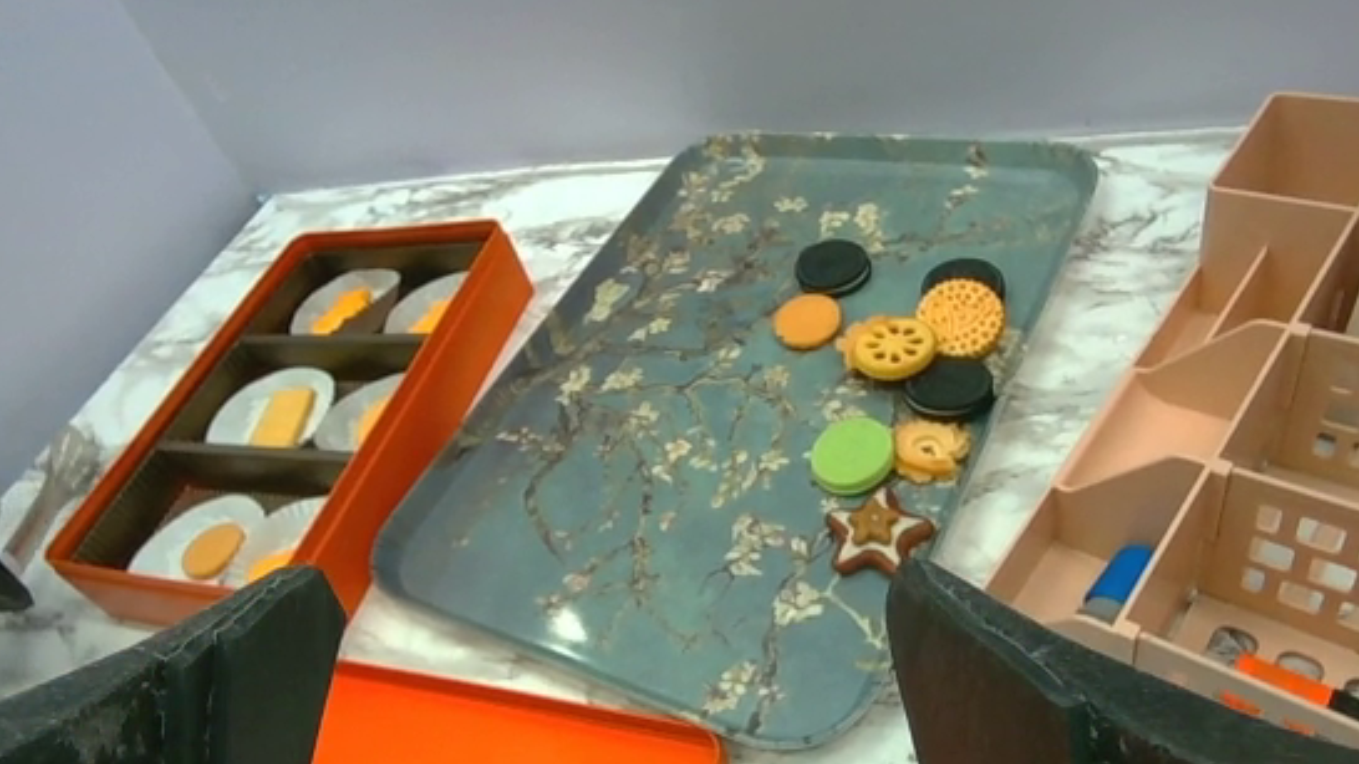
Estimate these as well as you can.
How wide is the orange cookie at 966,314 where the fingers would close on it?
0.045 m, roughly.
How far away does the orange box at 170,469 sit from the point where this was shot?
The camera is 0.662 m from the orange box at 170,469.
